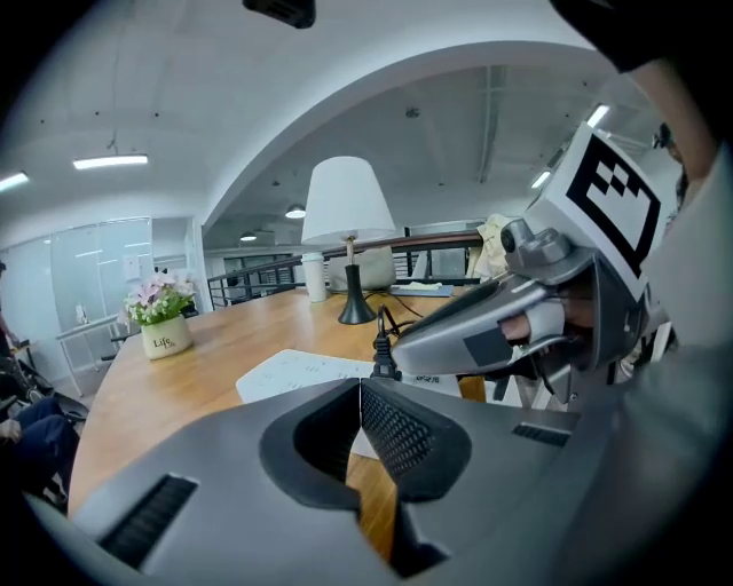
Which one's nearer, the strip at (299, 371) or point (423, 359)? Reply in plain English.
Point (423, 359) is nearer.
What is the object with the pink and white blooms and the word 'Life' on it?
A potted flower plant
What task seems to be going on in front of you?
Handling a black power plug
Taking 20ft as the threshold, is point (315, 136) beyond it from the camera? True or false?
False.
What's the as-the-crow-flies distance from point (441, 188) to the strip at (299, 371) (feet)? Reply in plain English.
Around 19.0ft, point to point.
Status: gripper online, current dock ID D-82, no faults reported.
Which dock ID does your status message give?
The dock ID is D-82.
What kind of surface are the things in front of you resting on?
They are resting on a wooden table.
